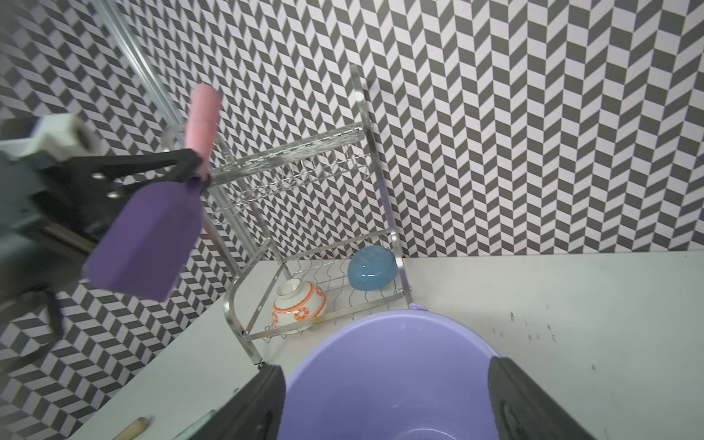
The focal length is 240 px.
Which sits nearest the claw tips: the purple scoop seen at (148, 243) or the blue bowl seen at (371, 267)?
The purple scoop
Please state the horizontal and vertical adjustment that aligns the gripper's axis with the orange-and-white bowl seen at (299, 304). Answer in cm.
Left: 13.8cm and down: 23.0cm
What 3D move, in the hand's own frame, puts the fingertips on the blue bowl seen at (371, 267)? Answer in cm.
Left: 0.2cm, down: 19.5cm and forward: 35.2cm
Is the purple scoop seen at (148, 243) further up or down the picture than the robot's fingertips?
Up
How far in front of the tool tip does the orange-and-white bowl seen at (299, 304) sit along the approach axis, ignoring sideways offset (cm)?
28.7cm
